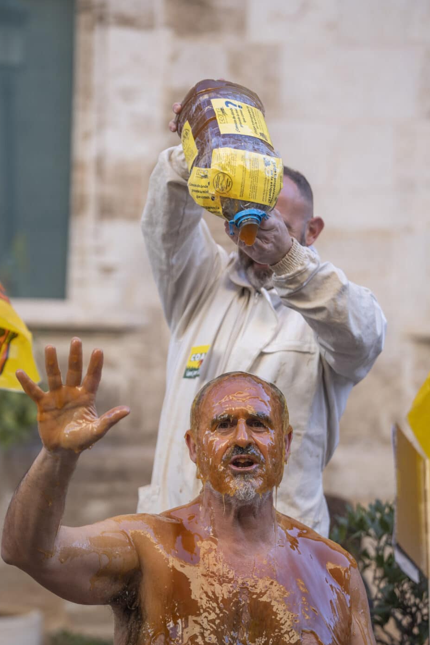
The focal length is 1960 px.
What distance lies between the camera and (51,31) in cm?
1369

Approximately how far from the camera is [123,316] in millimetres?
12796

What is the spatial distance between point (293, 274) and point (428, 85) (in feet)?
24.7

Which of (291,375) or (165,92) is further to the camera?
(165,92)

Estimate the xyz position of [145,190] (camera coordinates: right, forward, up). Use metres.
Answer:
(-0.45, 12.88, 0.86)

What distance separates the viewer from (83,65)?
13.3m

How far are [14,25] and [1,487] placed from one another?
328 cm

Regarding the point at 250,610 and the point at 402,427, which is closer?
the point at 250,610

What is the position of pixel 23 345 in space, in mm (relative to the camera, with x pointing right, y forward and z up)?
(-718, 7358, -87)

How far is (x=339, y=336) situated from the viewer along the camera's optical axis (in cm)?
577

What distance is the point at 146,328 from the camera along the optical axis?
1280cm

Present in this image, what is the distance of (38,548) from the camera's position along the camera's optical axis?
4272 millimetres

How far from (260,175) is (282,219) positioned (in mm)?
643

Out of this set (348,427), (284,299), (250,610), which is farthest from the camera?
(348,427)

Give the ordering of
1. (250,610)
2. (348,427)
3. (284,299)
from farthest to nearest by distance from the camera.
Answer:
(348,427) → (284,299) → (250,610)

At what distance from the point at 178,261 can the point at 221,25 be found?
6496 millimetres

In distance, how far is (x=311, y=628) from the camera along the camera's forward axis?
469 cm

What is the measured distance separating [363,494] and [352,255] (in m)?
1.55

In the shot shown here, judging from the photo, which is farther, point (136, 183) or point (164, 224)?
point (136, 183)

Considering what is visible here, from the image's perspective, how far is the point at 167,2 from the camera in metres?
13.0

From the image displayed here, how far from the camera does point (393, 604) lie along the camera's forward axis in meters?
7.78

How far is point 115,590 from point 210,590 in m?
0.22

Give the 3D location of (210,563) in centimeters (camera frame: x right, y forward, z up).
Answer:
(-1, 473, -58)
